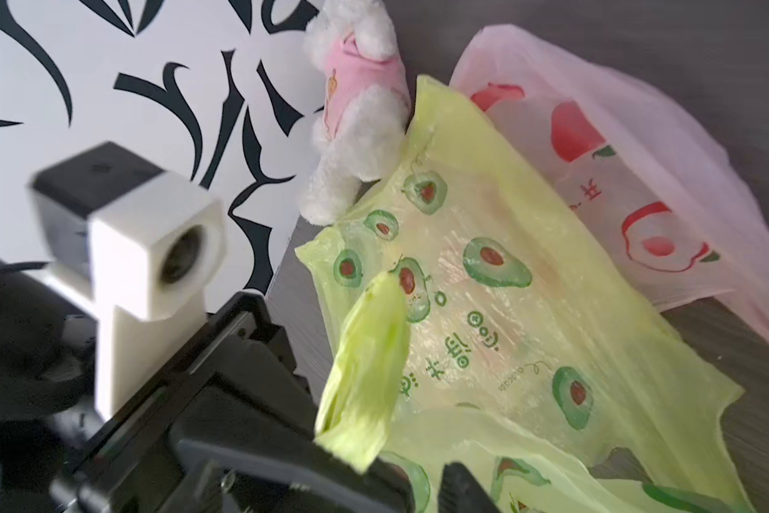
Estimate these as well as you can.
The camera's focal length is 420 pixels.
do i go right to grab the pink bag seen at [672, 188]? yep
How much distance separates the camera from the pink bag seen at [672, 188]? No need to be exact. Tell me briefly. Looks like 0.28 meters.
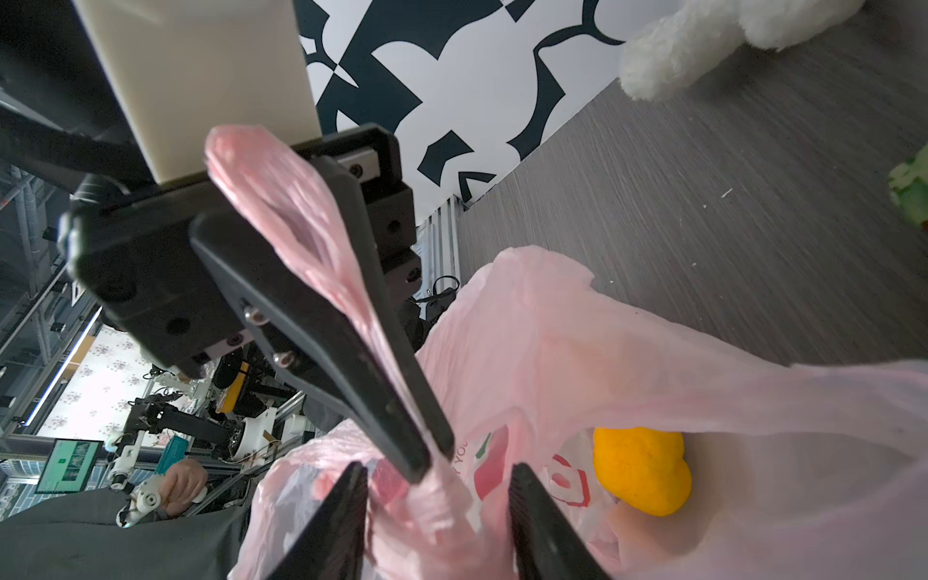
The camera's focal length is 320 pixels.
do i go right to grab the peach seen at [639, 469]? yep
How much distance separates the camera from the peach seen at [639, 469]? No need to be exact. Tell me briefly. Looks like 0.21 meters.
